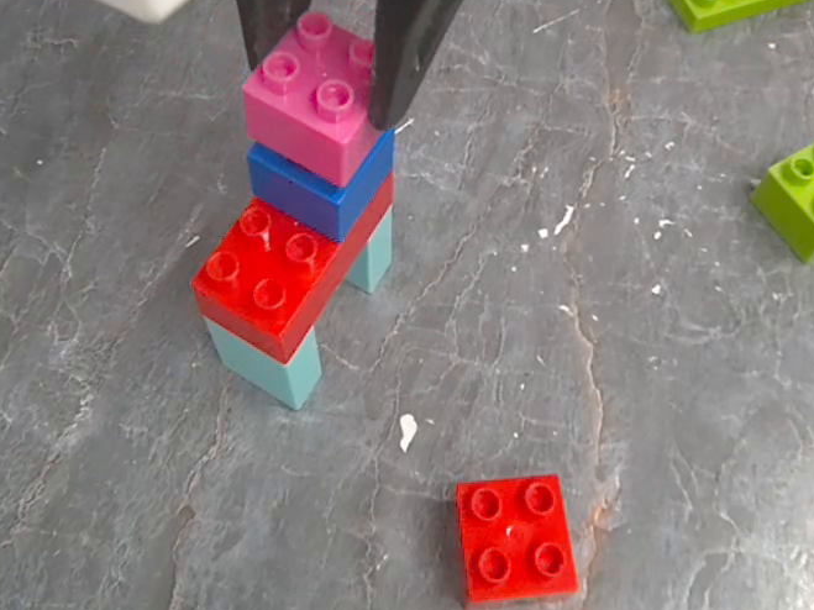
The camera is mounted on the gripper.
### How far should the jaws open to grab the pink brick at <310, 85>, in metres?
About 0.034 metres, judging by the image.

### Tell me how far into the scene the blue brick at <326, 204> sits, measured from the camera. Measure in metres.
Its depth is about 0.229 metres.

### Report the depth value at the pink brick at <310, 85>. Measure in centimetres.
Roughly 21.4 centimetres.

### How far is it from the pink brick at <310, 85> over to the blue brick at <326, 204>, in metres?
Best guess: 0.032 metres.

